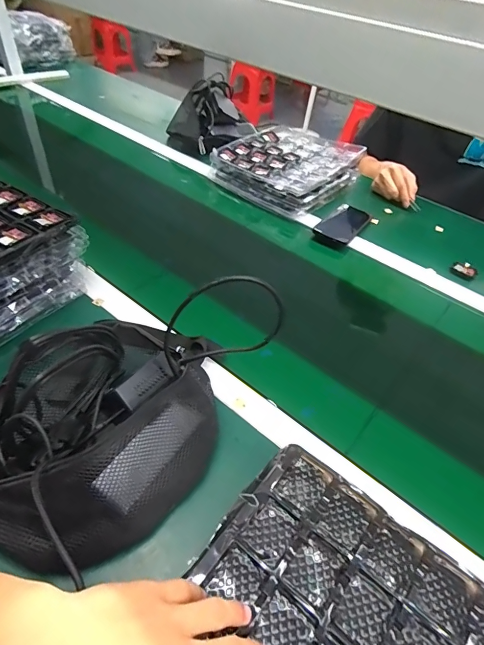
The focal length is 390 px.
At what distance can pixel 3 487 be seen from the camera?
0.360 metres

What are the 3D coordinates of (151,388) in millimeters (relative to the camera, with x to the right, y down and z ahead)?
(-100, 73, 427)

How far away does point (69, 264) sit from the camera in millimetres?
562

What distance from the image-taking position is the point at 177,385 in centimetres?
41.3

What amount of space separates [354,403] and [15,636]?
0.423m

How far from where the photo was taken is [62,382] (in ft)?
1.596

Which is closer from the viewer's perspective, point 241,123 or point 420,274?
point 420,274

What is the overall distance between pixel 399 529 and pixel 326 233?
553 millimetres

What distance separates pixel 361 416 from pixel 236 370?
17.8 cm

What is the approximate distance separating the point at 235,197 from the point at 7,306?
0.550 m

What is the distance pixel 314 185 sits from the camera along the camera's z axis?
81.5cm

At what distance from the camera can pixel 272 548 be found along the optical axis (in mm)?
356

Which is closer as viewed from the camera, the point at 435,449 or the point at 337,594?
the point at 337,594

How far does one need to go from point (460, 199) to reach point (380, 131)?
0.931 ft

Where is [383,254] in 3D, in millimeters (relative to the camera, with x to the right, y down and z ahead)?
(283, -135, 773)

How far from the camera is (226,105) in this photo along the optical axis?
1005 mm

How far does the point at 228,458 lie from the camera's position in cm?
46.5

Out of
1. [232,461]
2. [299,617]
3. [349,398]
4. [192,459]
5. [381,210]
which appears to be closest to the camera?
[299,617]

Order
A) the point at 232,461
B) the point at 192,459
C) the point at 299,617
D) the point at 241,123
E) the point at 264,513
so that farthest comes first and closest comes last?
the point at 241,123 → the point at 232,461 → the point at 192,459 → the point at 264,513 → the point at 299,617

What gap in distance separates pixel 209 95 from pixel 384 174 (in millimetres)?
477

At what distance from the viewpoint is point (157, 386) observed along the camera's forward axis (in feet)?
1.409

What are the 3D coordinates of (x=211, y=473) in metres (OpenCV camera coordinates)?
(-0.035, 0.175, 0.446)
